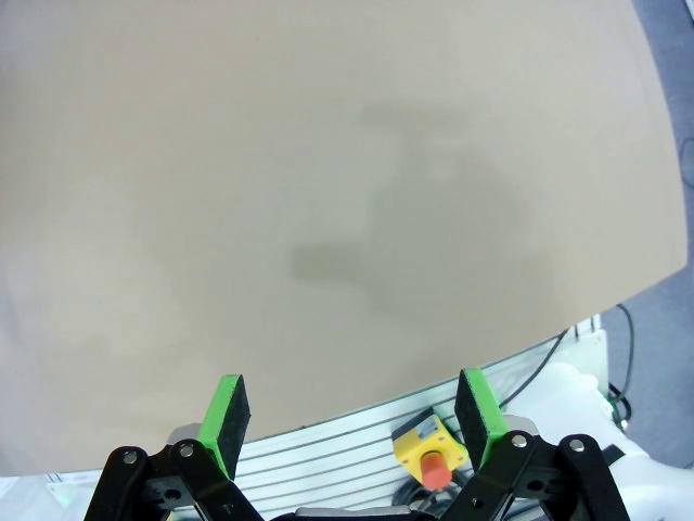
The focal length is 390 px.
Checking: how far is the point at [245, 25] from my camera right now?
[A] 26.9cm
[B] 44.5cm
[A]
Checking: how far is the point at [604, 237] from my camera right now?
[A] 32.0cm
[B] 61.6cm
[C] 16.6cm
[A]
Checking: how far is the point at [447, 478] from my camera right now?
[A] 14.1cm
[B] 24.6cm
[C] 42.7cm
[C]
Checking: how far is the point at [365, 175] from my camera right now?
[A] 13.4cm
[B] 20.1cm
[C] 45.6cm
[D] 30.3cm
[D]
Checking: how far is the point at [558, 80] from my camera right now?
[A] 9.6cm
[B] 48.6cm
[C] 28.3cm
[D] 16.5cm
[C]
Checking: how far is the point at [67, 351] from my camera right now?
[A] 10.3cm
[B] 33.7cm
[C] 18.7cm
[B]
